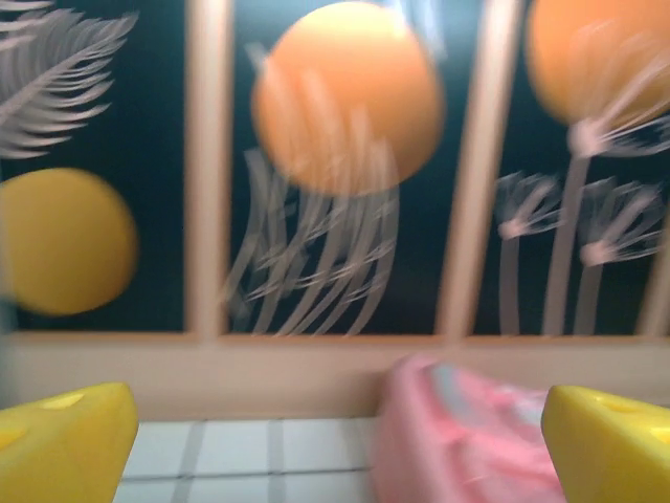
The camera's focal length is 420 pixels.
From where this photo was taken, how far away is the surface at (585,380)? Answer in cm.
Around 66.7 cm.
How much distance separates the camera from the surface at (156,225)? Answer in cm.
Around 50.9 cm.
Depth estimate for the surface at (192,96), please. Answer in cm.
Around 48.0 cm.
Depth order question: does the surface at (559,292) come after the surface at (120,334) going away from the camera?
Yes.
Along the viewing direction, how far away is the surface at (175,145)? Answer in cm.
Around 49.0 cm.
